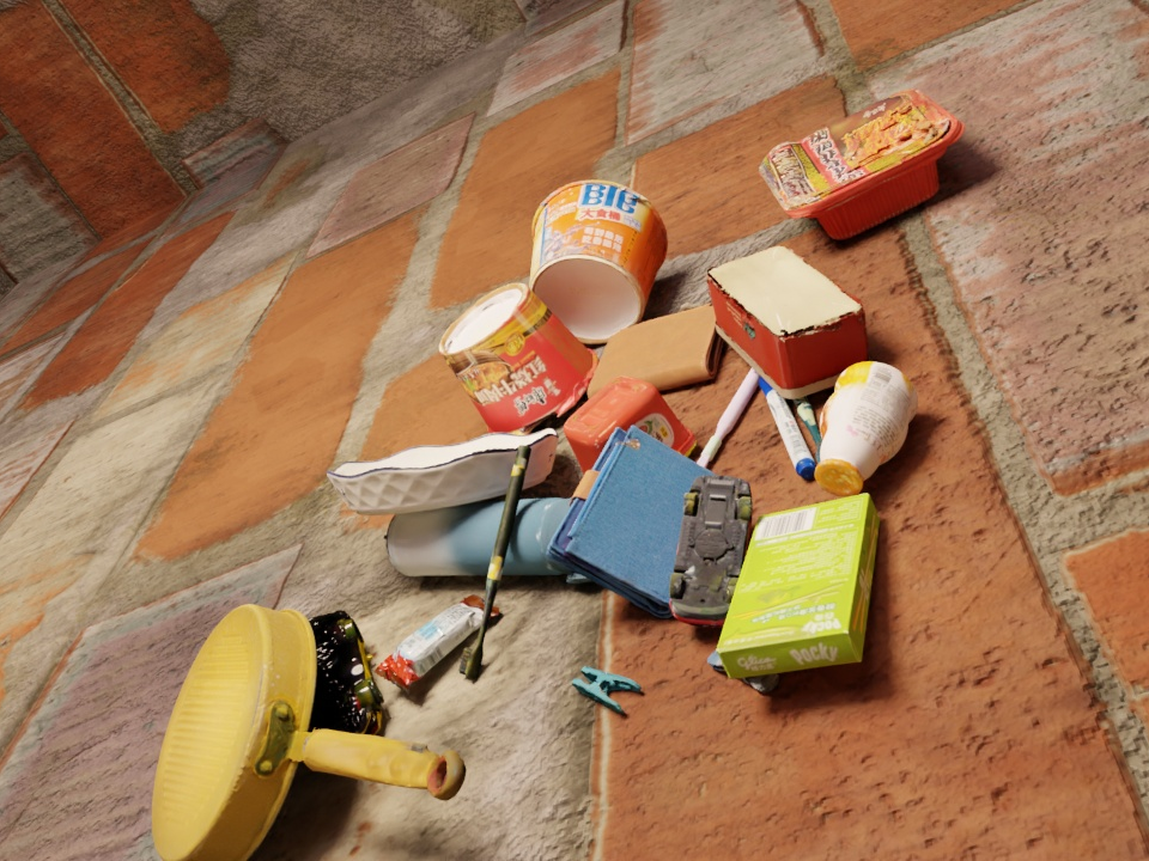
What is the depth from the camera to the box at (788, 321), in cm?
95.3
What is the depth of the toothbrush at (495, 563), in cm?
85.9
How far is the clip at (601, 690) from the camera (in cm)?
75.9
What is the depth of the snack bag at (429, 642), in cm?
87.3
